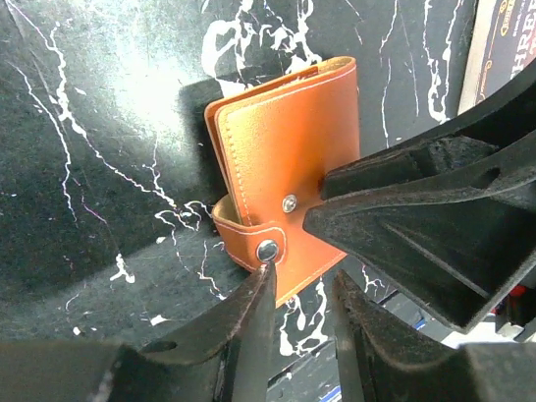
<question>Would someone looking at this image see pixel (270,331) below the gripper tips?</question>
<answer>yes</answer>
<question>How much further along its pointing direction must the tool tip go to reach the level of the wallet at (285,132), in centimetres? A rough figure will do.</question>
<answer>5</answer>
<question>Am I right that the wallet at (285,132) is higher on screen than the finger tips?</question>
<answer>yes</answer>
